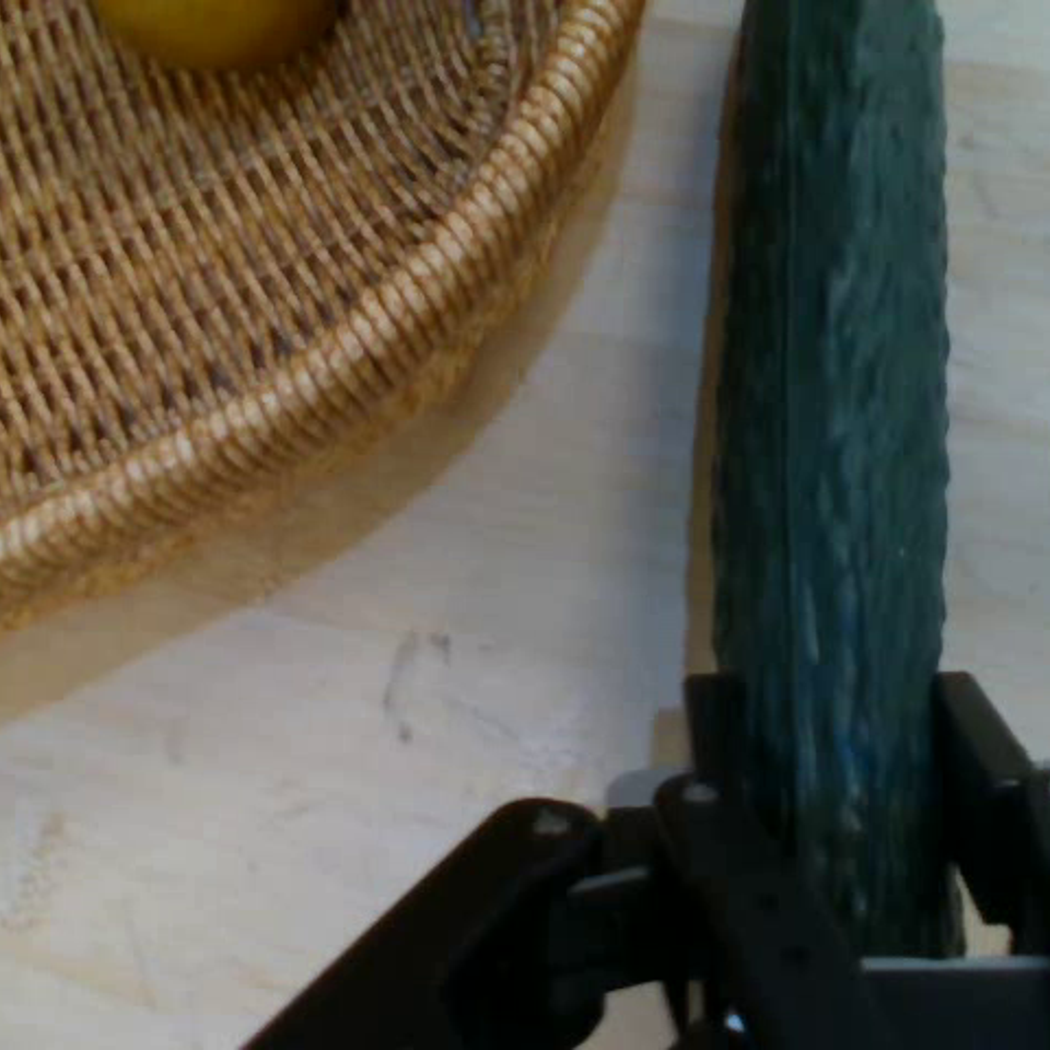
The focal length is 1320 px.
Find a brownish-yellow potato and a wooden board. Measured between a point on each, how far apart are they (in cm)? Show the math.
Brownish-yellow potato: pixel (197, 33), depth: about 25.9 cm
Wooden board: pixel (187, 782), depth: about 26.3 cm
Gap across the image: about 14.7 cm
Depth gap = 26.3 - 25.9 = 0.4 cm
Total distance = sqrt(gap across the image^2 + depth gap^2) = sqrt(14.7^2 + 0.4^2) = 14.7 cm
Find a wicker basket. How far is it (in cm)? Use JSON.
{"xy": [178, 289], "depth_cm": 28.1}
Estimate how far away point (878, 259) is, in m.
0.18
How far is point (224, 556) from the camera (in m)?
0.28
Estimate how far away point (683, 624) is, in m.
0.26
